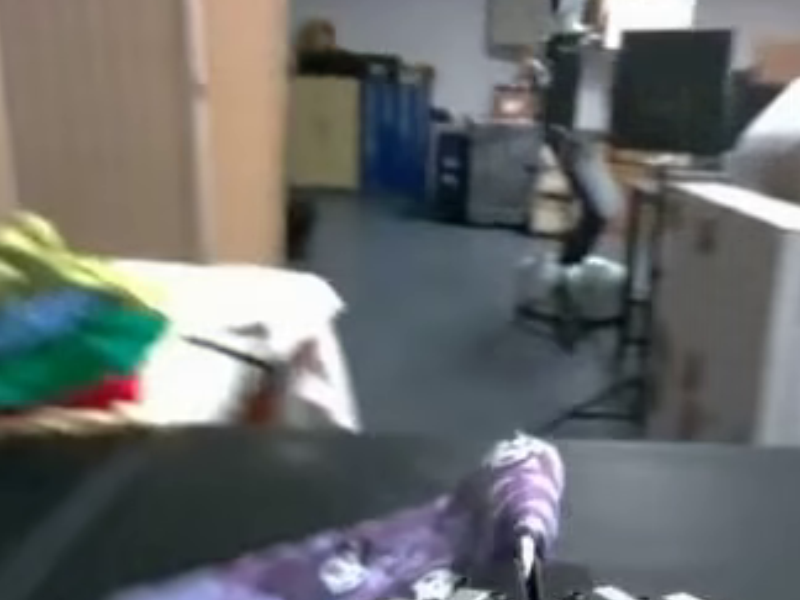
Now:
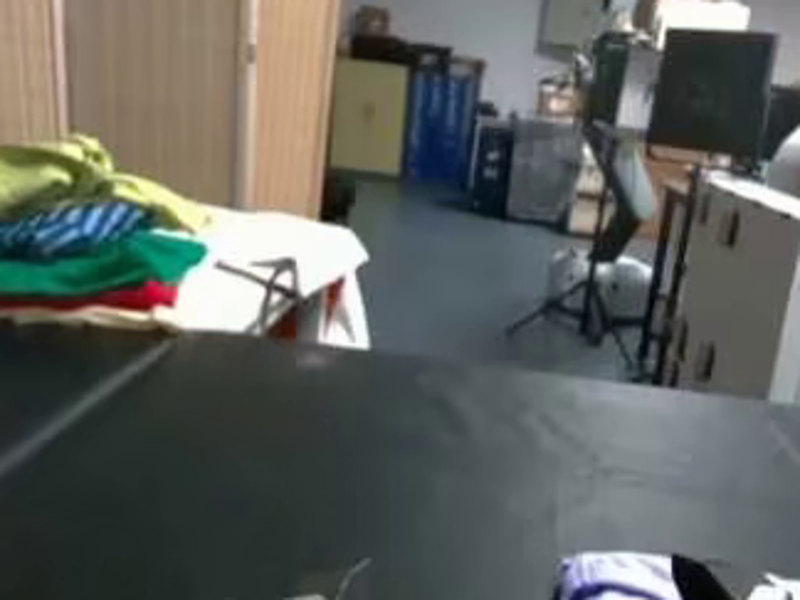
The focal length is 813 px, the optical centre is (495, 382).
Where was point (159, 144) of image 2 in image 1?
[109, 187]
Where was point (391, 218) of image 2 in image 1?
[354, 234]
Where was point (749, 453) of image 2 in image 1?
[752, 516]
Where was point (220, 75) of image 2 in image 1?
[159, 105]
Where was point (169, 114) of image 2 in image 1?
[108, 149]
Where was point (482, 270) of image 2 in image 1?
[448, 281]
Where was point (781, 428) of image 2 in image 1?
[783, 480]
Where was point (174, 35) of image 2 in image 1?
[107, 67]
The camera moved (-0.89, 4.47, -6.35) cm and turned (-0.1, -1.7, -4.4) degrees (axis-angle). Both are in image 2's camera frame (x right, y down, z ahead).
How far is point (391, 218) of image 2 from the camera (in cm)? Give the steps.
In image 1: (354, 234)
Lens distortion: small
Corrected for the turn = (354, 234) rotated by (0.1, 1.7, 4.4) degrees = (390, 224)
Parallax in y = 224 - 218 = 6 px, too small to triangulate
Depth ~ 437.5 cm
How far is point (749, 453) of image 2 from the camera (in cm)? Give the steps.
In image 1: (752, 516)
Lens distortion: small
Corrected for the turn = (752, 516) rotated by (0.1, 1.7, 4.4) degrees = (768, 536)
Parallax in y = 536 - 453 = 83 px
Pixels from centre = 536 - 382 = 154 px
Depth = (focal length * move down - pixels from centre * move ahead) / parallax = (813 * 4.47 - 154 * (-6.35)) / 83 = (3634.11 - (-977.9)) / 83 = 4612.01 / 83 = 55.6 cm
